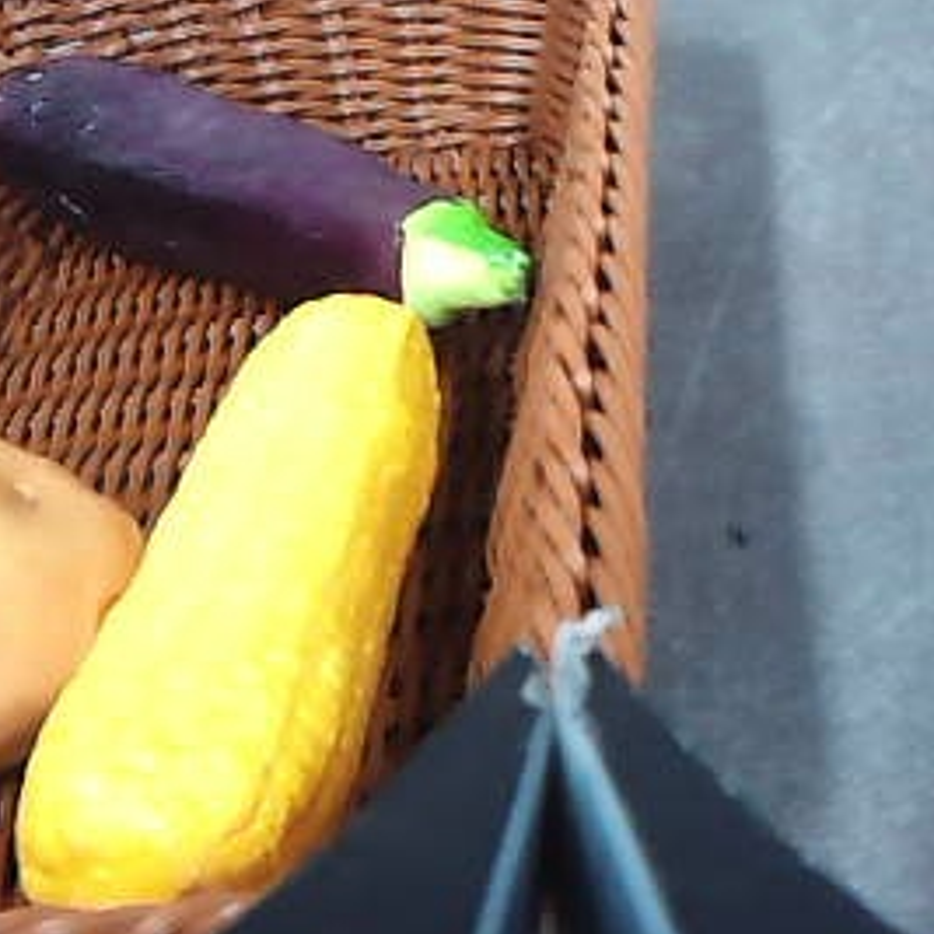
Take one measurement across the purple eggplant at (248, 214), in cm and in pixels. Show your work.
Real size ≈ 3.8 cm
Edges: (226, 280), (284, 115)
Size in the image = √((284 - 226)² + (280 - 115)²) = 175 px
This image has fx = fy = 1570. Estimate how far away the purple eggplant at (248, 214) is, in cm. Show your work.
Distance from the camera = focal length × real size / size in the image = 1570 × 3.8 / 175 = 34.1 cm
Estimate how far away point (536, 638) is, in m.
0.20
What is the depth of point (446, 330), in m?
0.34
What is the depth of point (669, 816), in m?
0.10
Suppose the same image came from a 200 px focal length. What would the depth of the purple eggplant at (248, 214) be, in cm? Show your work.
Distance from the camera = focal length × real size / size in the image = 200 × 3.8 / 175 = 4.3 cm
